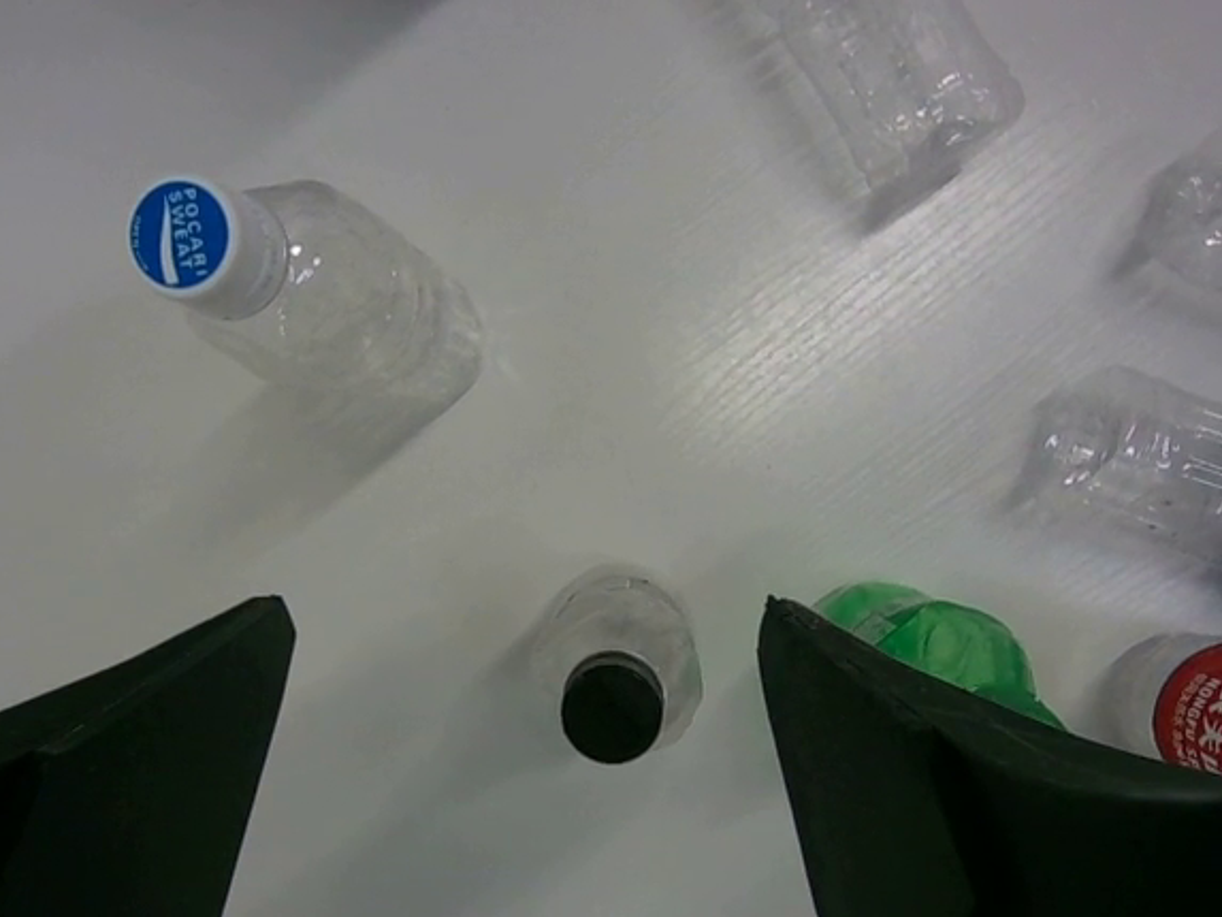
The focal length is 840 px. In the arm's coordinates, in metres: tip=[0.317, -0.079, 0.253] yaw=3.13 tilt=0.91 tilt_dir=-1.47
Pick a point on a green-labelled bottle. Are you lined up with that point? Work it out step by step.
Green-labelled bottle: at (960, 645)
Going straight down, the gripper lands at: (609, 568)
Error right in the image ≈ 0.121 m
Error up in the image ≈ -0.022 m
Image right, in the arm's axes = (cos(yaw), sin(yaw)) = (cos(3.13), sin(3.13)) = (-1.000, 0.012)
Image up, in the arm's axes = (-sin(yaw), cos(yaw)) = (-0.012, -1.000)
Move = error right × image right + error up × image up = 0.121 × (-1.000, 0.012) + (-0.022) × (-0.012, -1.000) = (-0.121, 0.023) m
Goal = tip + move = (0.317, -0.079) + (-0.121, 0.023) = (0.196, -0.056) m
Distance to move = √((-0.121)² + 0.023²) = 0.123 m
Lined up (within 0.02 m)? 0.123 ≥ 0.02, so no
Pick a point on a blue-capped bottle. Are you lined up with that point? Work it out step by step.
Blue-capped bottle: at (293, 278)
Going straight down, the gripper lands at: (609, 568)
Error right in the image ≈ -0.068 m
Error up in the image ≈ 0.081 m
Image right, in the arm's axes = (cos(yaw), sin(yaw)) = (cos(3.13), sin(3.13)) = (-1.000, 0.012)
Image up, in the arm's axes = (-sin(yaw), cos(yaw)) = (-0.012, -1.000)
Move = error right × image right + error up × image up = -0.068 × (-1.000, 0.012) + 0.081 × (-0.012, -1.000) = (0.067, -0.082) m
Goal = tip + move = (0.317, -0.079) + (0.067, -0.082) = (0.384, -0.161) m
Distance to move = √(0.067² + (-0.082)²) = 0.106 m
Lined up (within 0.02 m)? 0.106 ≥ 0.02, so no
